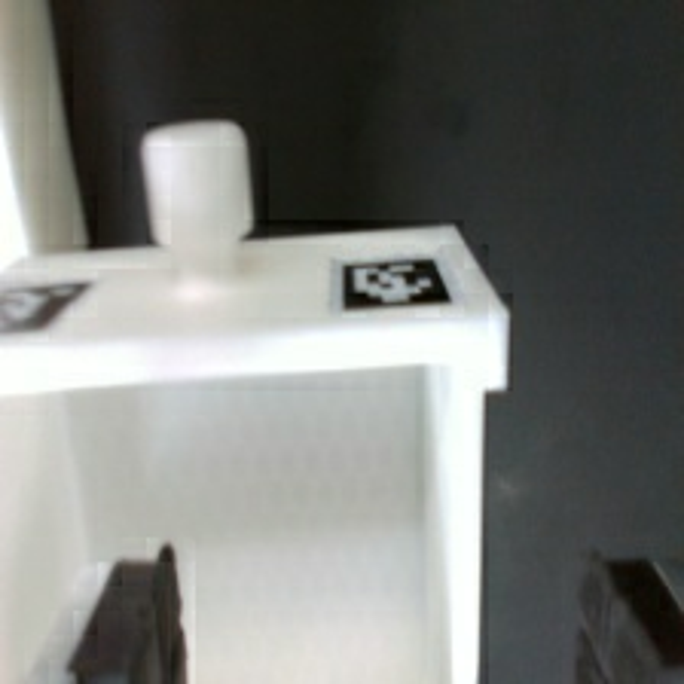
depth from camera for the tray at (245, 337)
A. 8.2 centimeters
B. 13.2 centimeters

A

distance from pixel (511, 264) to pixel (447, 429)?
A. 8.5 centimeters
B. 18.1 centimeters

A

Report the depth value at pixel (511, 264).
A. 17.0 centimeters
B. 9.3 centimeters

A

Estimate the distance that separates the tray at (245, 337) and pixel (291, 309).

1.0 centimeters

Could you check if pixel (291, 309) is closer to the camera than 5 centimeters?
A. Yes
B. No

B

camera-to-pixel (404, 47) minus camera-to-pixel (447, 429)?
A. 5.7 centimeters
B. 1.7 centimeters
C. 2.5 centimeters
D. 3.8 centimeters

A

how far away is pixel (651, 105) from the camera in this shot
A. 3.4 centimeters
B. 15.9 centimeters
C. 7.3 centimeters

B

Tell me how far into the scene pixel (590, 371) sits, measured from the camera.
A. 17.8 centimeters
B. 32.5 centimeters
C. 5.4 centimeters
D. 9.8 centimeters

A

